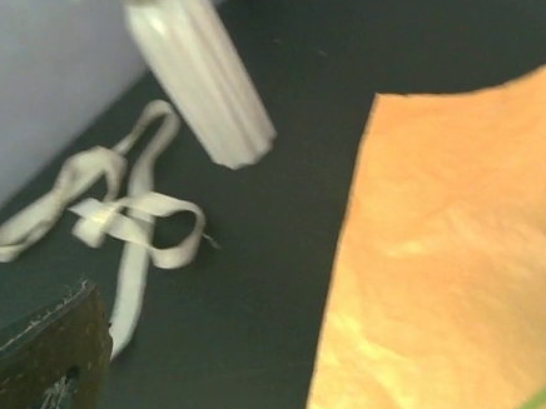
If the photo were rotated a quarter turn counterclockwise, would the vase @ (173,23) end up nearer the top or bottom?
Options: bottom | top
bottom
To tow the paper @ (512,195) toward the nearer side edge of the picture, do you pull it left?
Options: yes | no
no
